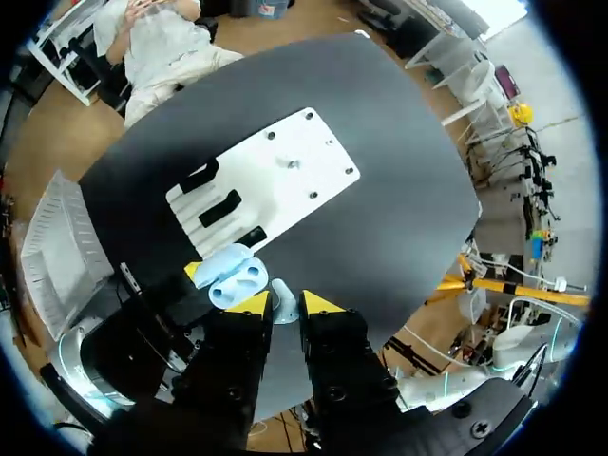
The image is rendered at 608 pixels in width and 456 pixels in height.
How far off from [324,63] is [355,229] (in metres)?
0.376

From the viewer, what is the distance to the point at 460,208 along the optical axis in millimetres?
406

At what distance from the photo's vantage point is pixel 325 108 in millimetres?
340

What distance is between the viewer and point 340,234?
0.332 metres

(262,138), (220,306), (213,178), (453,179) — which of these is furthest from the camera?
(453,179)

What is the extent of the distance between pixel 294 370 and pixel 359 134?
1.556 feet

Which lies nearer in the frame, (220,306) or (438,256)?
(220,306)

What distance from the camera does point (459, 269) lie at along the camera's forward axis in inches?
43.02

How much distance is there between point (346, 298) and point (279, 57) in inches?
20.11

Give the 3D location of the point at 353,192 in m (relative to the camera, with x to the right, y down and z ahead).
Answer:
(0.107, -0.051, 0.341)

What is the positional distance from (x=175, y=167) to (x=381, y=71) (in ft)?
1.753

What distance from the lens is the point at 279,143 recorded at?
31.4cm

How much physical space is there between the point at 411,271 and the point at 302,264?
0.791 feet

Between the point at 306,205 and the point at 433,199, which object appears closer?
the point at 306,205

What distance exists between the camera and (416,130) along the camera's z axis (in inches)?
15.15

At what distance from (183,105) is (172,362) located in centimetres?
39.7

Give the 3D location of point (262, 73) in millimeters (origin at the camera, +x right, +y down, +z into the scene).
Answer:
(-61, -298, 322)

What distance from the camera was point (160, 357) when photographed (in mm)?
117

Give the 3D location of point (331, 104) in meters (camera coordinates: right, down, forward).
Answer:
(0.075, -0.231, 0.343)

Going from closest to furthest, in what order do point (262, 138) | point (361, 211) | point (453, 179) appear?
point (262, 138), point (361, 211), point (453, 179)

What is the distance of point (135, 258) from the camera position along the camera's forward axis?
0.876ft

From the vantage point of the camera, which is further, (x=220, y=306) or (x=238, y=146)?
(x=238, y=146)

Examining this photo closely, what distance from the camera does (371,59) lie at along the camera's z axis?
1.247ft
